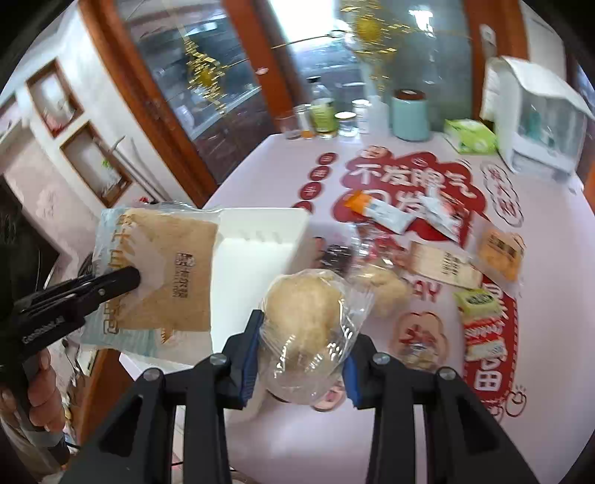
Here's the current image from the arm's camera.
<question>I want the depth gap: how far behind the spot at pixel (305,382) is the white bin at (260,238)?</question>
<answer>About 34.0 cm further away.</answer>
<question>I want the depth gap: how far behind the spot at pixel (429,192) is the spot at pixel (243,82)?</question>
<answer>About 32.0 cm further away.</answer>
<question>I want the depth gap: how far behind the spot at pixel (465,242) is the spot at pixel (462,162)?</question>
<answer>About 14.4 cm further away.</answer>
